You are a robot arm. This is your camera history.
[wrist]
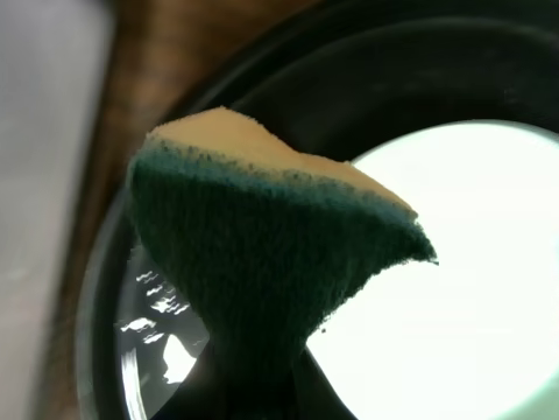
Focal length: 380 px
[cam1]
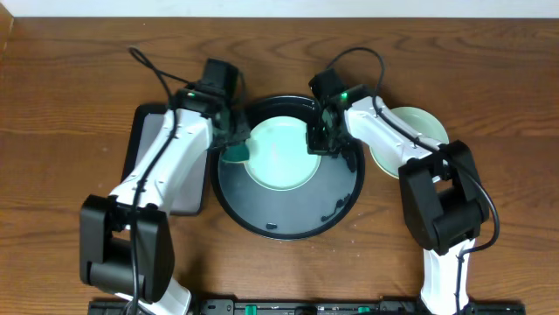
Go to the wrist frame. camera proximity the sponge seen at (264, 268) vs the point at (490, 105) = The sponge seen at (264, 268).
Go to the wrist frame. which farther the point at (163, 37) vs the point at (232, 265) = The point at (163, 37).
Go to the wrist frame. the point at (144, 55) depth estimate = 155 millimetres.
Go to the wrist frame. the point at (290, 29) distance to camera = 159 millimetres.
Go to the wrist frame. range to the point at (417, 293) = 201 millimetres.
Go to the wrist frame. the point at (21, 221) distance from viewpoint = 160 millimetres.
